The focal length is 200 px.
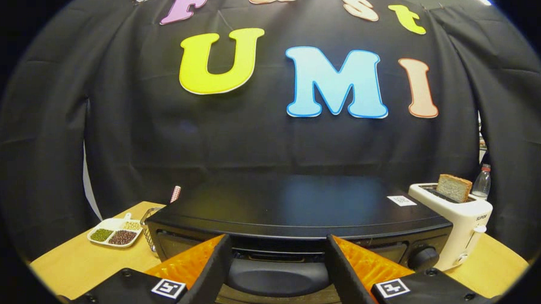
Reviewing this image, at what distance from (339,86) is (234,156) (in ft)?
1.460

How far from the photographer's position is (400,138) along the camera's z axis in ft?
2.026

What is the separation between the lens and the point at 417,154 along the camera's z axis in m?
0.619

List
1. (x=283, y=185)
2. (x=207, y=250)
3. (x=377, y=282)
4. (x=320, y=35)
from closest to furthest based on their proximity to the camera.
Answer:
1. (x=377, y=282)
2. (x=207, y=250)
3. (x=283, y=185)
4. (x=320, y=35)

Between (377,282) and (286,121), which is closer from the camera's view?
(377,282)

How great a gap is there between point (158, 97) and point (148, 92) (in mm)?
59

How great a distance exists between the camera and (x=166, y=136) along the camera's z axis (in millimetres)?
629

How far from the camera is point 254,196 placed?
0.797 feet

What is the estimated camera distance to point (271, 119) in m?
0.624

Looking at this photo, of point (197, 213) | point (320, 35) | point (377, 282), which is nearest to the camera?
point (377, 282)

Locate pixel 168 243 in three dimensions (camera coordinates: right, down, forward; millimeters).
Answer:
(-105, 103, 159)

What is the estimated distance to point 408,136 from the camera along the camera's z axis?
2.022ft

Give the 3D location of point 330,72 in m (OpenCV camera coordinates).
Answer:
(0.203, -0.318, 0.612)

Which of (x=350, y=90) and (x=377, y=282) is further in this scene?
(x=350, y=90)

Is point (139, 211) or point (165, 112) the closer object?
point (139, 211)

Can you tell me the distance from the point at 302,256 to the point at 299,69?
639 millimetres

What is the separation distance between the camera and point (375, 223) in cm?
15.6

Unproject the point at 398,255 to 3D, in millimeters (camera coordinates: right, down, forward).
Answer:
(122, 113, 134)

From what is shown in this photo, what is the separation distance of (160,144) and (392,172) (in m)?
0.851

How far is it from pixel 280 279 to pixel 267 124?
55.1 centimetres

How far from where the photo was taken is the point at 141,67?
0.623 metres

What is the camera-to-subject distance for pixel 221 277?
10.1 cm
